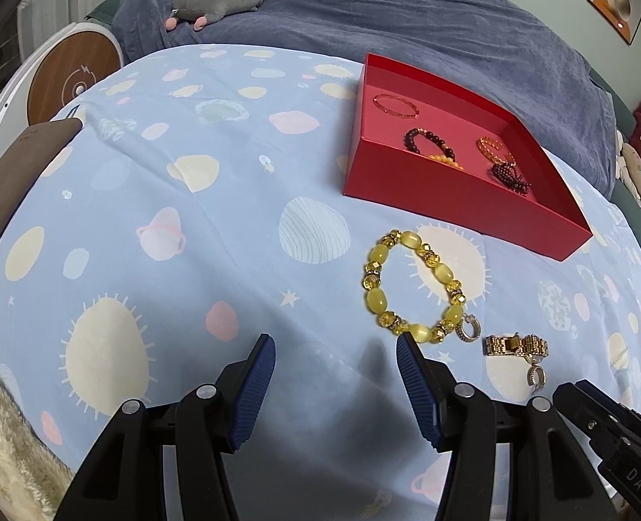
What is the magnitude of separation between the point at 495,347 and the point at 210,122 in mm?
290

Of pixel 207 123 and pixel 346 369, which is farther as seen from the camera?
pixel 207 123

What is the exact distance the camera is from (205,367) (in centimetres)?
11.5

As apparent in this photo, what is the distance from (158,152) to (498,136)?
0.442 meters

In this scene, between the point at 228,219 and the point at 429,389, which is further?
the point at 228,219

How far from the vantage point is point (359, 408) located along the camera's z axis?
116 millimetres

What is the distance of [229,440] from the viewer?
2.42 inches

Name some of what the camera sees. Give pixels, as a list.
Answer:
- yellow bead bracelet (412,289)

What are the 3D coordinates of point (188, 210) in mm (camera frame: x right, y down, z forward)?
(-85, -32, 159)

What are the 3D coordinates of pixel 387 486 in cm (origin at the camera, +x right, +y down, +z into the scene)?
(3.1, 10.7, 9.5)

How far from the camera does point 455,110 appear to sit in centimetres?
31.7

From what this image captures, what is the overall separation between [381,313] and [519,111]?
1.035 m

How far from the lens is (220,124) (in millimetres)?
216

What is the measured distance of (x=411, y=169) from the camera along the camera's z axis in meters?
0.160

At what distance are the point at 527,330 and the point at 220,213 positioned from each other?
22.8 cm

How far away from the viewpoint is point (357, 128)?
175mm

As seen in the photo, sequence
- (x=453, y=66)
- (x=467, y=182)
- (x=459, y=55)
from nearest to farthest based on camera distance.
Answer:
(x=467, y=182), (x=453, y=66), (x=459, y=55)

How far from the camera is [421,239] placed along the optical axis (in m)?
0.174
